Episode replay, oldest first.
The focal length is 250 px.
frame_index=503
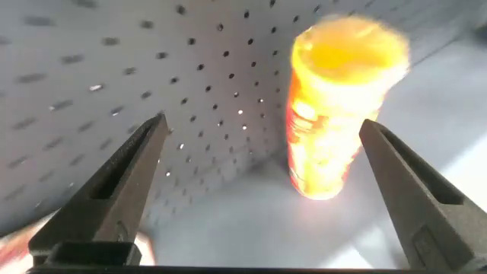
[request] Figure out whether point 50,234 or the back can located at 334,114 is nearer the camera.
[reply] point 50,234
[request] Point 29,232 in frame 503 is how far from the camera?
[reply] 0.186 m
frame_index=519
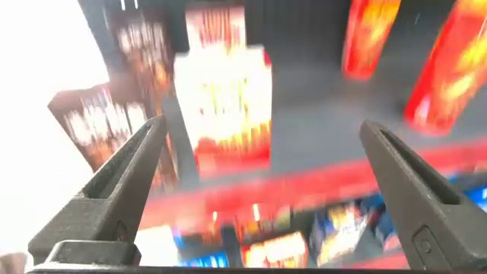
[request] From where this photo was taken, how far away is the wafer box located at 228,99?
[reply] 0.238 m
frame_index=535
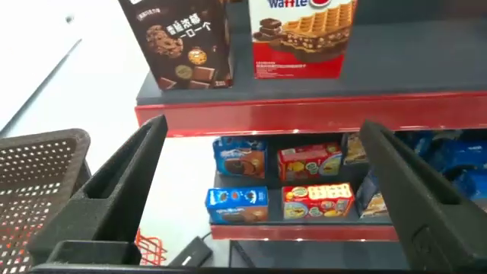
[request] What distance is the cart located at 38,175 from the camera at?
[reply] 0.364 m
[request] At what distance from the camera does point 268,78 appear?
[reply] 0.271 m
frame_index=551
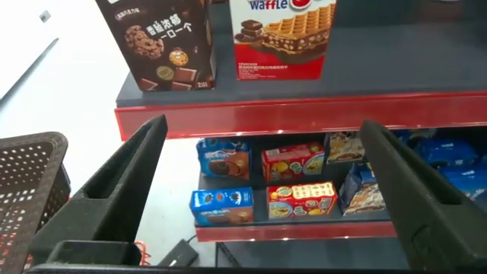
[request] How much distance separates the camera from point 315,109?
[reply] 0.262 m
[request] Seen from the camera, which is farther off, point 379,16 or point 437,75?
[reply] point 379,16
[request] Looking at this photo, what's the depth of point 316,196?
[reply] 0.523 m
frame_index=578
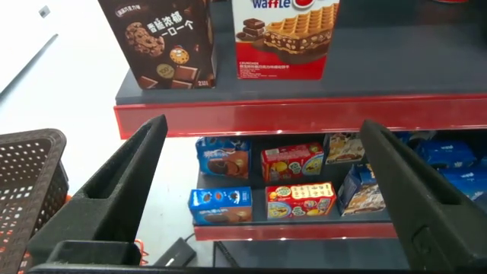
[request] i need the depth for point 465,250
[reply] 0.066 m
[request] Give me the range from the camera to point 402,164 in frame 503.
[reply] 0.091 m
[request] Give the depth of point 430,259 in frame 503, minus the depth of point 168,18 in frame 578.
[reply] -0.127 m
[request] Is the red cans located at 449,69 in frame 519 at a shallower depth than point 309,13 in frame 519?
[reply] yep
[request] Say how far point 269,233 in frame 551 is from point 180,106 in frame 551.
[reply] 0.422 m
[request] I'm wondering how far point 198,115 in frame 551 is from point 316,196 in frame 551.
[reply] 0.360 m
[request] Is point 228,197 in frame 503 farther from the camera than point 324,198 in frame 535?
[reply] nope
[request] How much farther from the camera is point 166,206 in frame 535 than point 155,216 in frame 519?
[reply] 0.789 m
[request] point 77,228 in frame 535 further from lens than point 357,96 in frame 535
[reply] nope
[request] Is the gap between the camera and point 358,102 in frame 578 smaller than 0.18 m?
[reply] nope
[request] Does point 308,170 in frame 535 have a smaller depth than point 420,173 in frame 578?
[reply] nope
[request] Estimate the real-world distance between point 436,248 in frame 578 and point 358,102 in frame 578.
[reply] 0.204 m
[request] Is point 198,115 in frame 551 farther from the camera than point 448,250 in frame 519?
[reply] yep
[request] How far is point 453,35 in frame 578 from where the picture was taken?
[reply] 0.332 m
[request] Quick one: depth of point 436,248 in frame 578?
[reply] 0.076 m
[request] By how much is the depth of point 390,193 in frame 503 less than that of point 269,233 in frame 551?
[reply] 0.475 m
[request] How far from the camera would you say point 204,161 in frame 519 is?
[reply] 0.297 m
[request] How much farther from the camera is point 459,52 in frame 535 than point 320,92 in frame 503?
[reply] 0.116 m
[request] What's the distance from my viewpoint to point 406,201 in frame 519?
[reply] 0.081 m
